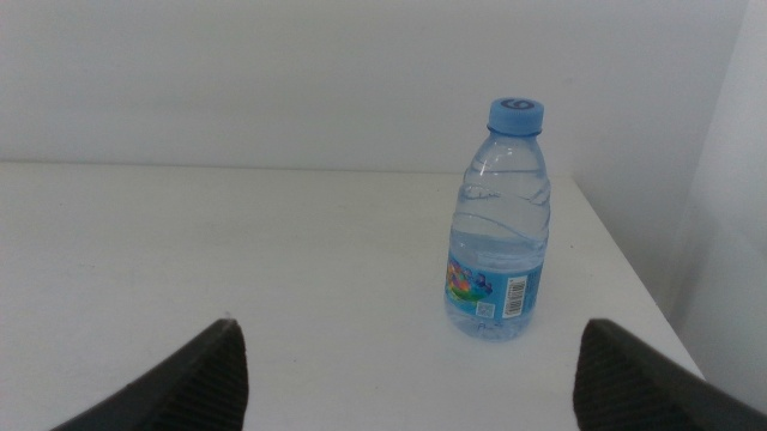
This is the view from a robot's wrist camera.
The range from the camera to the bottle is 13.3 inches.
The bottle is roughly 2.4 inches across.
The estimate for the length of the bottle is 6.3 inches.
